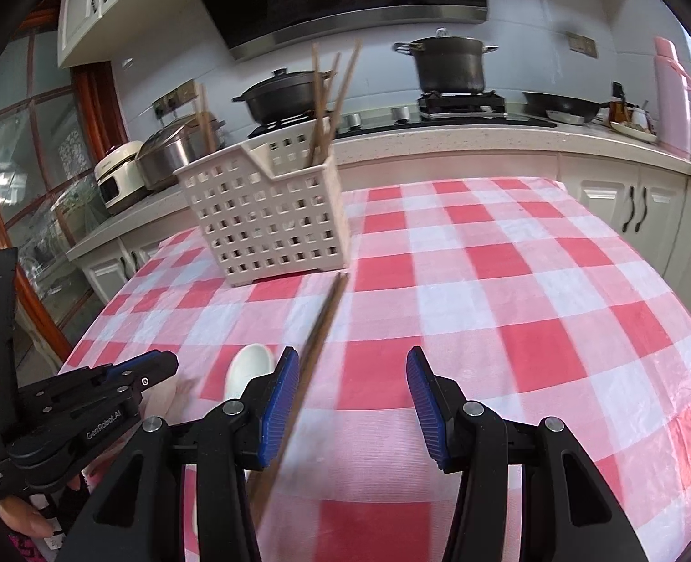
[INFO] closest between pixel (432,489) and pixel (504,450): pixel (504,450)
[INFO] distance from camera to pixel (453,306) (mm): 211
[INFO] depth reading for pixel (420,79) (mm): 589
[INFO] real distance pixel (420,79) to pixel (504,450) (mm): 806
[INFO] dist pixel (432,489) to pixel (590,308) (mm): 187
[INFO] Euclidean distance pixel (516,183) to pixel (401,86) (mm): 691
